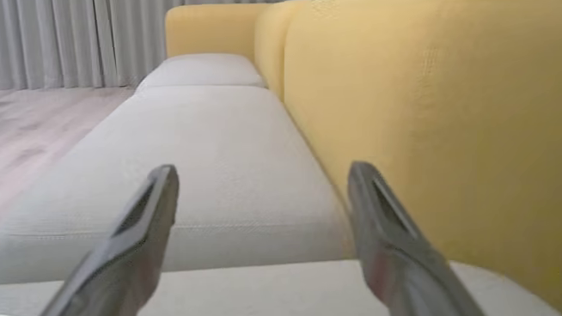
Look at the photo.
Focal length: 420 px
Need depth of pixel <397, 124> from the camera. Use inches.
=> 22.6 inches
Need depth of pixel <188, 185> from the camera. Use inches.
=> 26.7 inches
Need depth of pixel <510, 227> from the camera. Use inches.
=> 23.3 inches
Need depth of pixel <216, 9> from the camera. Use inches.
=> 109.8 inches
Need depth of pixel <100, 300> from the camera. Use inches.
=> 2.9 inches
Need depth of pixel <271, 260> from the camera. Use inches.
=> 24.3 inches
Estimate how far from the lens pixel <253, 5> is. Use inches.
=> 109.4 inches
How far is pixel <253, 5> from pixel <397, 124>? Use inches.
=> 95.8 inches
